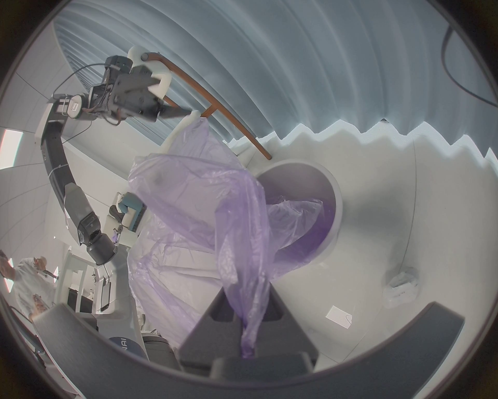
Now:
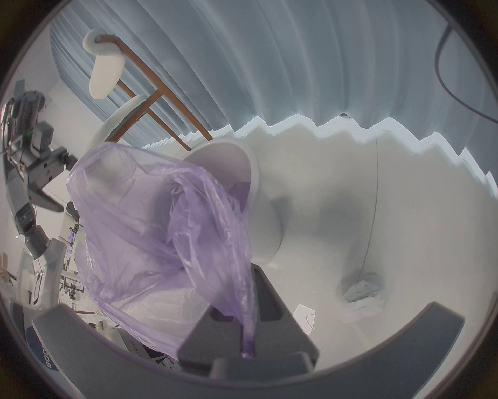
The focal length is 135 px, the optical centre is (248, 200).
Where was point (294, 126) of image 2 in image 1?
[338, 132]
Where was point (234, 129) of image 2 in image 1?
[280, 137]
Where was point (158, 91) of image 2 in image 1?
[213, 105]
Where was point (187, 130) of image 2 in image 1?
[230, 137]
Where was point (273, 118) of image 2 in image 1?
[319, 126]
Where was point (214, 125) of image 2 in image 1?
[259, 133]
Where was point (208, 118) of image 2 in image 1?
[253, 126]
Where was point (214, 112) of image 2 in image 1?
[260, 121]
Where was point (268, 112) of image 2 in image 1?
[315, 121]
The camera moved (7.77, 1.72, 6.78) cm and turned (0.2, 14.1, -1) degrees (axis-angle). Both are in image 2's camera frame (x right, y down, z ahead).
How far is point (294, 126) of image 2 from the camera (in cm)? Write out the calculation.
Match in image 1: (338, 132)
Lens distortion: too large to triangulate
Depth by eye ≈ 49.2 cm
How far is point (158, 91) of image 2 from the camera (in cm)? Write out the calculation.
Match in image 1: (213, 105)
Lens distortion: too large to triangulate
Depth by eye ≈ 35.2 cm
